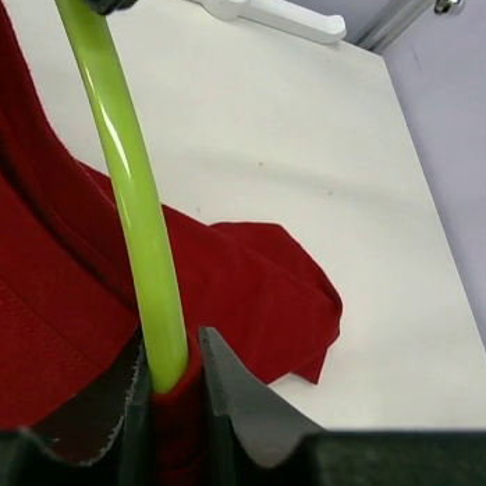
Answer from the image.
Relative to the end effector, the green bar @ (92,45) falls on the left.
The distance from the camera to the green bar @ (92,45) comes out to 4 inches.
